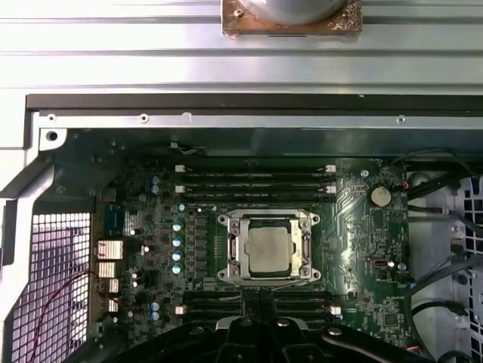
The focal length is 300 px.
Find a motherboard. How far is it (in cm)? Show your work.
Pixel: (200, 228)
Endpoints: (97, 249), (408, 252)
Size in pixels = √((408 − 97)² + (252 − 249)²) = 311 px
Physical size ≈ 30.1 cm
Distance from the camera = focal length × physical size / size in pixels = 300 × 30.1 / 311 = 29.0 cm
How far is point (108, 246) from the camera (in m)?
0.271
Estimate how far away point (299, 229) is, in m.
0.297
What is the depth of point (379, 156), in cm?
30.2
